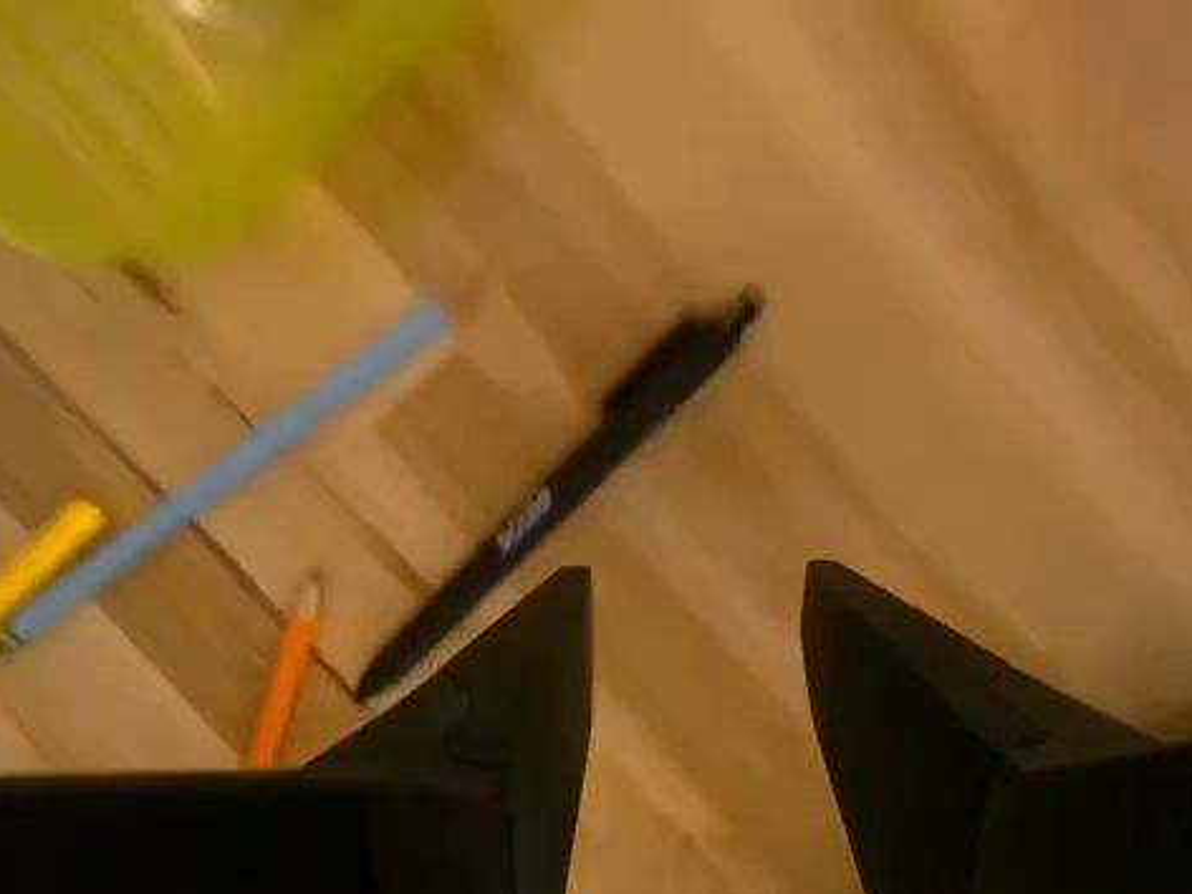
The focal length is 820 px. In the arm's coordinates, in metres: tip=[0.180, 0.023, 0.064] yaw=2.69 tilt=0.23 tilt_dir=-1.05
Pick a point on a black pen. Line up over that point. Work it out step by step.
Black pen: at (693, 349)
Where the gripper would land: (727, 460)
Error right in the picture ≈ -0.009 m
Error up in the picture ≈ 0.025 m
Picture right, in the arm's axes = (cos(yaw), sin(yaw)) = (cos(2.69), sin(2.69)) = (-0.900, 0.436)
Picture up, in the arm's axes = (-sin(yaw), cos(yaw)) = (-0.436, -0.900)
Move = error right × picture right + error up × picture up = -0.009 × (-0.900, 0.436) + 0.025 × (-0.436, -0.900) = (-0.003, -0.026) m
Goal = tip + move = (0.180, 0.023) + (-0.003, -0.026) = (0.177, -0.003) m
Distance to move = √((-0.003)² + (-0.026)²) = 0.026 m
Already lined up (within 0.02 m)? 0.026 ≥ 0.02, so no
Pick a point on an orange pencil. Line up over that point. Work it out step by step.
Orange pencil: at (301, 630)
Where the gripper would land: (727, 460)
Error right in the picture ≈ -0.107 m
Error up in the picture ≈ -0.050 m
Picture right, in the arm's axes = (cos(yaw), sin(yaw)) = (cos(2.69), sin(2.69)) = (-0.900, 0.436)
Picture up, in the arm's axes = (-sin(yaw), cos(yaw)) = (-0.436, -0.900)
Move = error right × picture right + error up × picture up = -0.107 × (-0.900, 0.436) + (-0.050) × (-0.436, -0.900) = (0.118, -0.002) m
Goal = tip + move = (0.180, 0.023) + (0.118, -0.002) = (0.298, 0.021) m
Distance to move = √(0.118² + (-0.002)²) = 0.118 m
Already lined up (within 0.02 m)? 0.118 ≥ 0.02, so no
